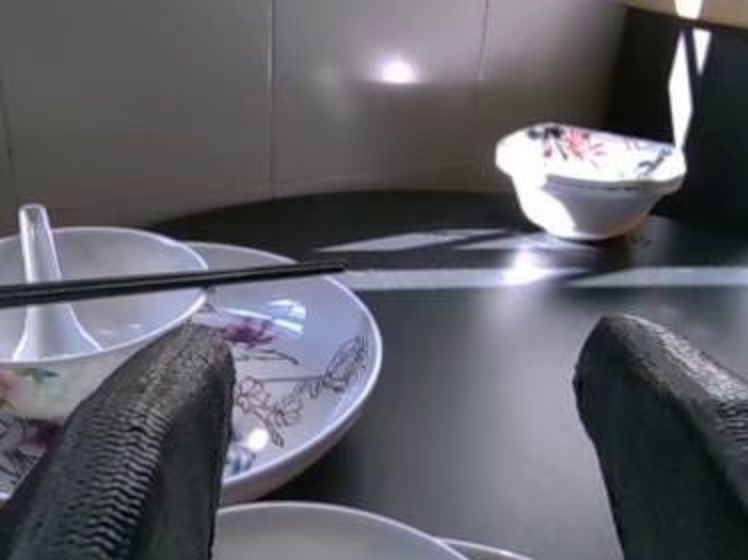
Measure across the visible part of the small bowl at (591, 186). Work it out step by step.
Real size ≈ 11.0 cm
Opposite edges: (502, 170), (658, 198)
Apparent size = √((658 - 502)² + (198 - 170)²) = 158 px
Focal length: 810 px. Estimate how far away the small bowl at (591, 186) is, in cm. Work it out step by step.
Distance = focal length × real size / apparent size = 810 × 11.0 / 158 = 56.4 cm
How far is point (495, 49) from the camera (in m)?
0.699
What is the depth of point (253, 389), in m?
0.379
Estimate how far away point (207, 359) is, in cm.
9.1
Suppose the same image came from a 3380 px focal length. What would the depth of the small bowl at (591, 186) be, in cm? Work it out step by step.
Distance = focal length × real size / apparent size = 3380 × 11.0 / 158 = 235.3 cm
